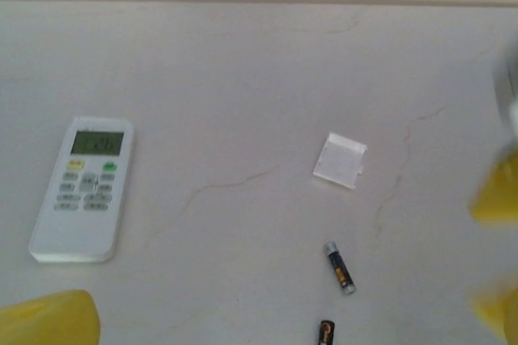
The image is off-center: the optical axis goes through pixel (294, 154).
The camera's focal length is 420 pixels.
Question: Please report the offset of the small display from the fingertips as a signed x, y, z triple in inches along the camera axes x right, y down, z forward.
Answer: (-6.7, -1.8, 9.9)

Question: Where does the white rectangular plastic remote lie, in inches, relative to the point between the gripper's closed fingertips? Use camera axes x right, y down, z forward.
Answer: (-6.2, 0.6, 8.0)

